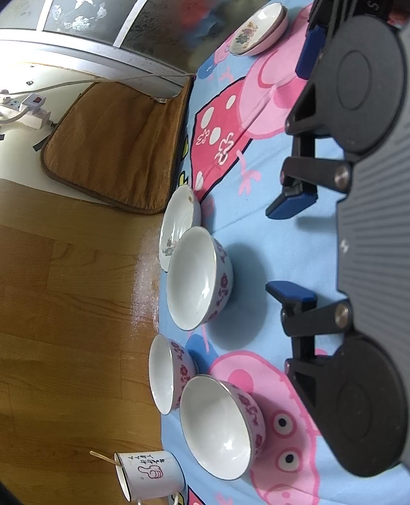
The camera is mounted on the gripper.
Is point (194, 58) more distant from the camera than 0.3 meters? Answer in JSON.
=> {"value": true}
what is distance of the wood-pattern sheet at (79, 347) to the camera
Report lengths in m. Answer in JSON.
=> {"value_m": 0.319}
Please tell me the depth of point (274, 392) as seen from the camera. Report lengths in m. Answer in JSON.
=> {"value_m": 0.145}
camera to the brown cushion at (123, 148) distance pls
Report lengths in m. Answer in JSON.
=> {"value_m": 0.455}
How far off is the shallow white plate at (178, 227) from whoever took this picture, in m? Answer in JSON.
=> {"value_m": 0.340}
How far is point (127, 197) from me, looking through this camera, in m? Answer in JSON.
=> {"value_m": 0.438}
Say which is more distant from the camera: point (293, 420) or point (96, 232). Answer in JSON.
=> {"value": "point (96, 232)"}
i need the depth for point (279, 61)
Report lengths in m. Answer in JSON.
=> {"value_m": 0.212}
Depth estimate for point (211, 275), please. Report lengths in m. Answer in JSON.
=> {"value_m": 0.231}
